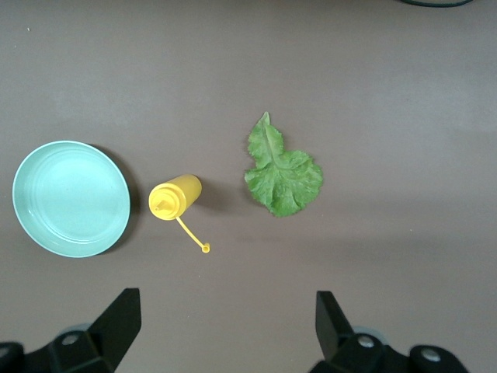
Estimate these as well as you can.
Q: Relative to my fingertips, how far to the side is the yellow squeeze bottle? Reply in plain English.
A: My estimate is 3.1 inches left.
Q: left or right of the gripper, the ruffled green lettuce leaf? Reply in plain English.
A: Right, that's it.
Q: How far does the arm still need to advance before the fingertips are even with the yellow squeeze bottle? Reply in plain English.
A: 8.2 inches.
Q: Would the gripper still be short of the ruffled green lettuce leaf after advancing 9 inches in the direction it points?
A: Yes.
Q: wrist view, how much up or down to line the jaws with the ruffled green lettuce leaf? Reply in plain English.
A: 1.7 inches up relative to the gripper axis.
